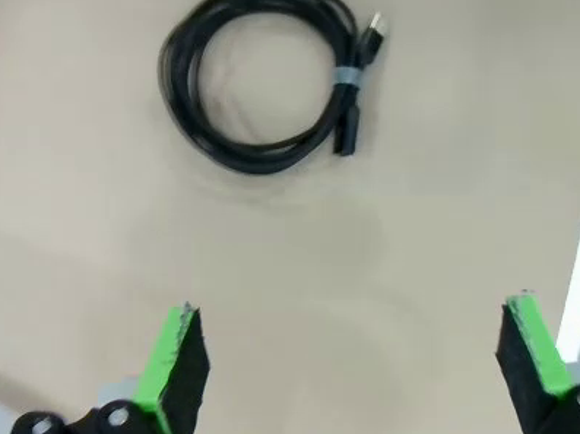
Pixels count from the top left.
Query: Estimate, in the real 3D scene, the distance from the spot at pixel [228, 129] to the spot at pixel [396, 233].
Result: About 133 mm apart.
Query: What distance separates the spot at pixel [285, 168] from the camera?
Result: Roughly 340 mm from the viewpoint.
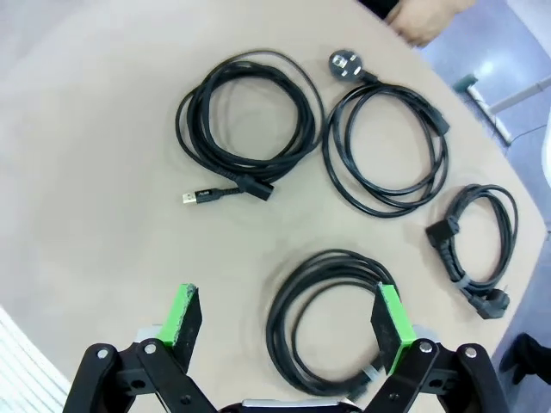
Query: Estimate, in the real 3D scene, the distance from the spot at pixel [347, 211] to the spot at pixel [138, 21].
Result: About 336 mm apart.
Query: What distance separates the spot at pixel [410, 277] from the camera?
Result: Roughly 331 mm from the viewpoint.
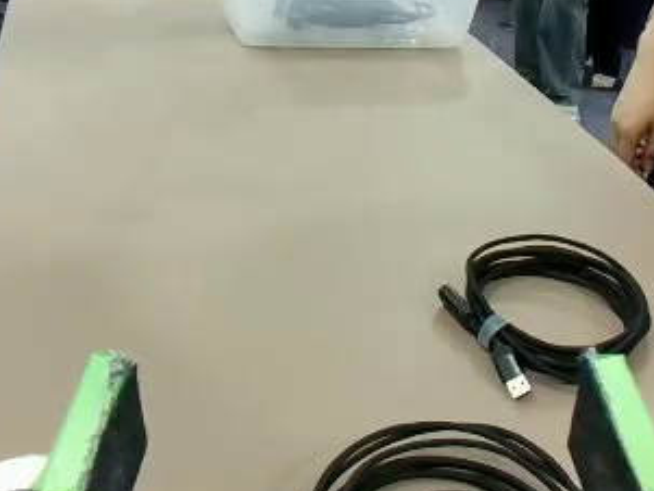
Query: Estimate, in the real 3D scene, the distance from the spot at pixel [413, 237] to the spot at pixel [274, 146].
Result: About 172 mm apart.
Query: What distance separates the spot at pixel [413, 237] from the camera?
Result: Roughly 591 mm from the viewpoint.
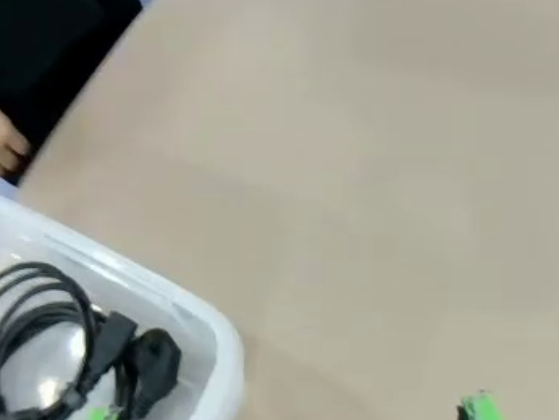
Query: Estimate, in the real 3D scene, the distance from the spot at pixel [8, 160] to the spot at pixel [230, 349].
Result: About 509 mm apart.
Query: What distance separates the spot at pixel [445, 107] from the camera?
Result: Roughly 516 mm from the viewpoint.
